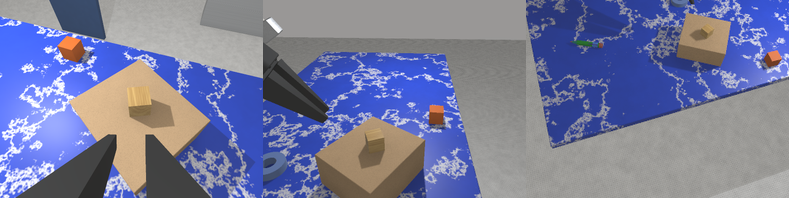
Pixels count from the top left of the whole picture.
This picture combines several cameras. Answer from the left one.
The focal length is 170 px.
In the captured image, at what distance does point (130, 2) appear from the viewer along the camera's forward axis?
219.2 centimetres

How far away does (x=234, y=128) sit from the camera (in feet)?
1.027

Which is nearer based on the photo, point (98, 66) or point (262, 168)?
point (262, 168)

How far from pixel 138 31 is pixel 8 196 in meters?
1.855

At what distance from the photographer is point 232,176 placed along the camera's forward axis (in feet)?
0.882

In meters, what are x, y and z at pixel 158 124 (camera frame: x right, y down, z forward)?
(0.040, 0.037, 0.240)

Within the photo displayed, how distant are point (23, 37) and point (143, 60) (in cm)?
34.6

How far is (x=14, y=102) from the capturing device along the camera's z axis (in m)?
0.370

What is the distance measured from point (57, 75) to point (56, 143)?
0.168 m

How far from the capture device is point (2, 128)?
0.339 metres

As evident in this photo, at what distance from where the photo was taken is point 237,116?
1.068ft

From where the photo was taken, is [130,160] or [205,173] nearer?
[130,160]

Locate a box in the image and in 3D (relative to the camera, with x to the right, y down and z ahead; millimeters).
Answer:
(131, 131), at (0, 47, 237)

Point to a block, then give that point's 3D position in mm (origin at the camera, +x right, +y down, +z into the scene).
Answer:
[71,49], at (-137, -115, 394)

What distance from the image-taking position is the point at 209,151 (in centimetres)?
29.3

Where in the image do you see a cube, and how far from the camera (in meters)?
[139, 101], 0.226 meters

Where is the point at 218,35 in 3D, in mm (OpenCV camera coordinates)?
(973, -702, 1776)

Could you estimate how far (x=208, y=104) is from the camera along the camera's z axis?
0.345m

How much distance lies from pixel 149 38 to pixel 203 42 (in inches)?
23.00

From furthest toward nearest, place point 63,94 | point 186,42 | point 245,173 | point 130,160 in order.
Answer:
point 186,42 > point 63,94 > point 245,173 > point 130,160
